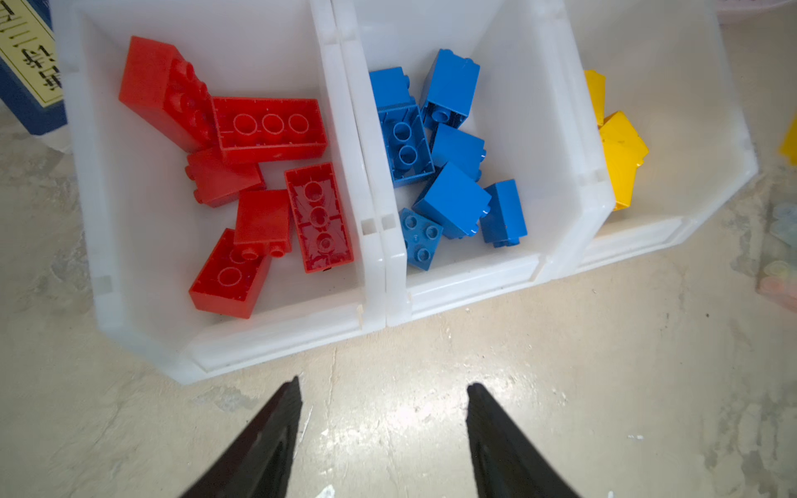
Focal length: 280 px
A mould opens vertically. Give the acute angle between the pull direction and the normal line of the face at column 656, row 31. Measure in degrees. ~90 deg.
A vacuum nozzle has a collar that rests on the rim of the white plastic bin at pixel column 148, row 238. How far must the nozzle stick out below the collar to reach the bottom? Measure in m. ~0.073 m.
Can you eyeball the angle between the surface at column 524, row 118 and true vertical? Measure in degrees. ~3 deg.
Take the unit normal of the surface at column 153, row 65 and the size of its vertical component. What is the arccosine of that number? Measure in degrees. ~2 deg.
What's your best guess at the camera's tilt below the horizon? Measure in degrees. ~79 deg.
